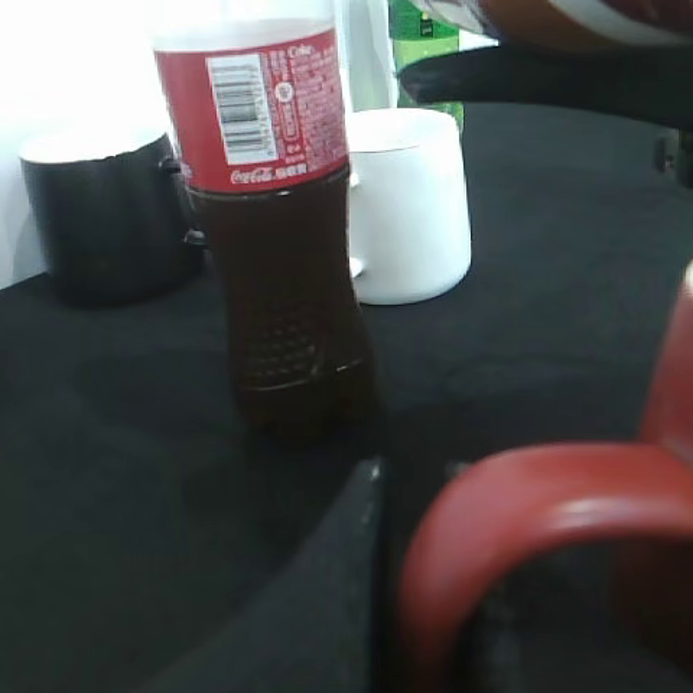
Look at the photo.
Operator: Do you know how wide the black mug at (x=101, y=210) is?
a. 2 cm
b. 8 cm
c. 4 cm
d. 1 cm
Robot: b.
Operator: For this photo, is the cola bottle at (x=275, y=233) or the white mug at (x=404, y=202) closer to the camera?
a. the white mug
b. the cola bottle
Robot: b.
